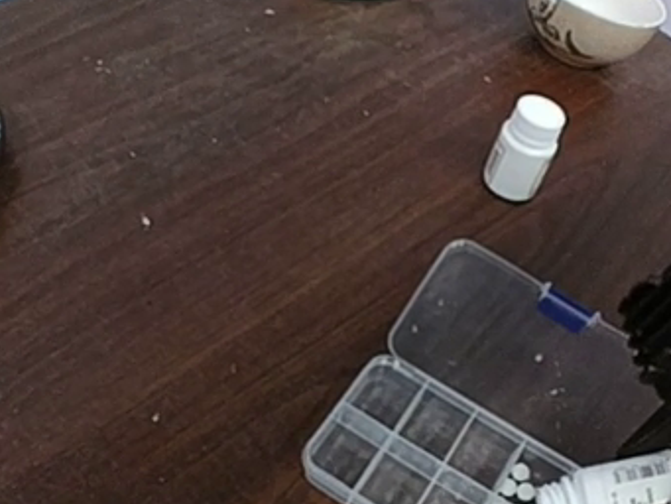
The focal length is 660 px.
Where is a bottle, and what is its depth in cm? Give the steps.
Position in the image: (526, 150)
Edges: (498, 134), (550, 160)
Apparent size = √((550 - 498)² + (160 - 134)²) = 58 px
Real size ≈ 3.3 cm
Distance from the camera = focal length · real size / apparent size = 660 · 3.3 / 58 = 37.6 cm
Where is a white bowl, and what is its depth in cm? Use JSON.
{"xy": [577, 12], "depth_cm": 44.3}
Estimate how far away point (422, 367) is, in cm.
31.2
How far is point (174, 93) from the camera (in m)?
0.39
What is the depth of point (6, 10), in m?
0.42
